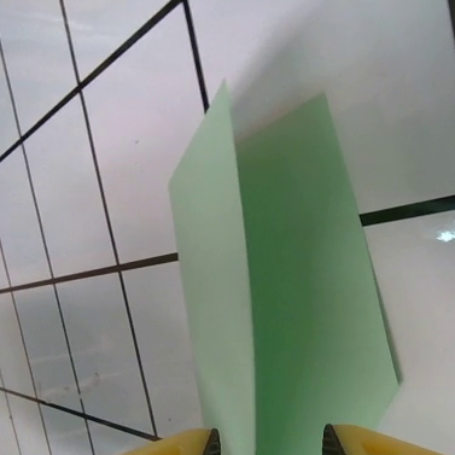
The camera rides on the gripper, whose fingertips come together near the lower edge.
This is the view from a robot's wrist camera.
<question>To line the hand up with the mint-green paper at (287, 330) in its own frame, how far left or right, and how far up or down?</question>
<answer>right: 0.8 cm, then down: 2.6 cm</answer>
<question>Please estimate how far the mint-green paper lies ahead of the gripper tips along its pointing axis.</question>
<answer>approx. 8.4 cm</answer>
